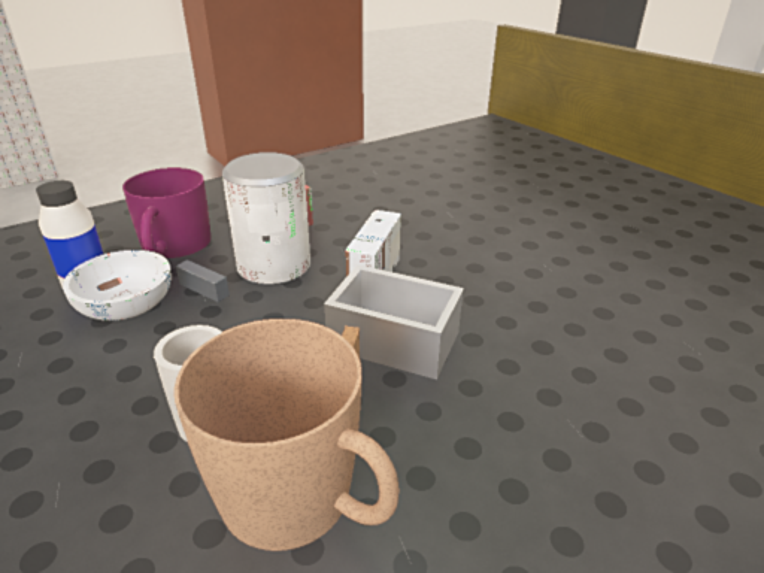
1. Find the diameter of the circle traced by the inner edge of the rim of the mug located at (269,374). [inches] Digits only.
3.7
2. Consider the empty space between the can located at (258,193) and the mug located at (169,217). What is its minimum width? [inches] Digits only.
2.0
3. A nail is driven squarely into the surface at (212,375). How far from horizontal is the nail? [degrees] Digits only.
3
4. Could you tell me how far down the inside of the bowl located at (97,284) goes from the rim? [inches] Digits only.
1.2
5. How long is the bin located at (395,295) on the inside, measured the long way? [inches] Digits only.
3.3
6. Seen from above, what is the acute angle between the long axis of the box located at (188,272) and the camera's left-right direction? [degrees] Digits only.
34
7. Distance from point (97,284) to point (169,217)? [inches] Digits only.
3.7
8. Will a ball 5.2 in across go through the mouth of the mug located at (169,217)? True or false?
False
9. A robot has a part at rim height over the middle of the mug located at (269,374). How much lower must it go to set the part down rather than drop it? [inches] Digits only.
3.8
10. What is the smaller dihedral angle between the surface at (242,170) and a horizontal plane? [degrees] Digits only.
1
